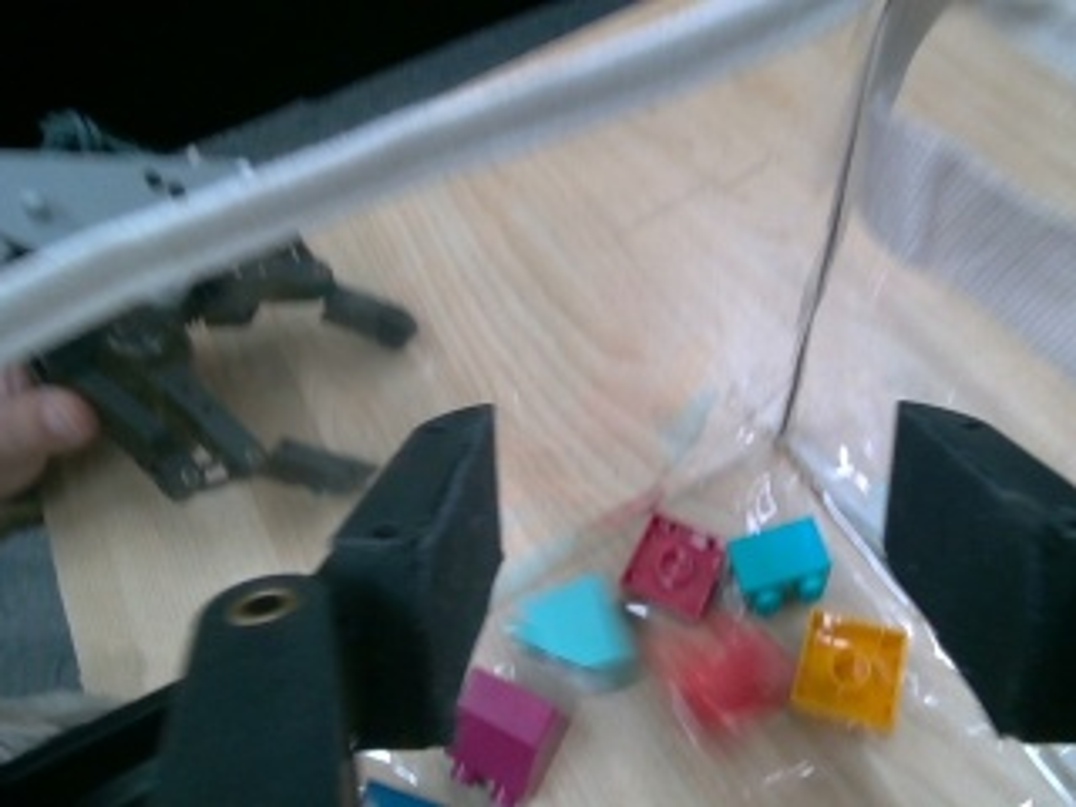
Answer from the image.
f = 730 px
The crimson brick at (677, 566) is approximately 1.3 in in width.
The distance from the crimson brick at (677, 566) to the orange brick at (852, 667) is 2.7 in.
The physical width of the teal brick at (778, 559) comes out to 1.3 in.
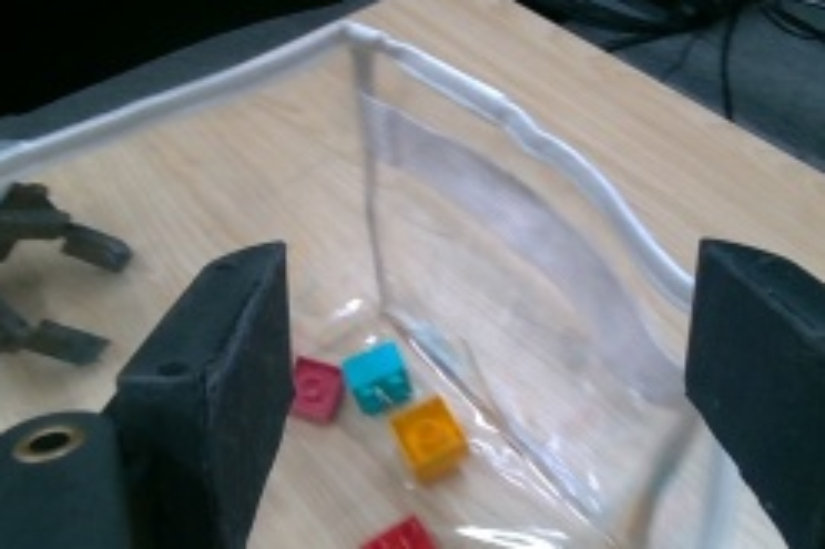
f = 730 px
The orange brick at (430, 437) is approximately 1.3 in in width.
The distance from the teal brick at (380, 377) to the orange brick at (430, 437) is 1.6 in.
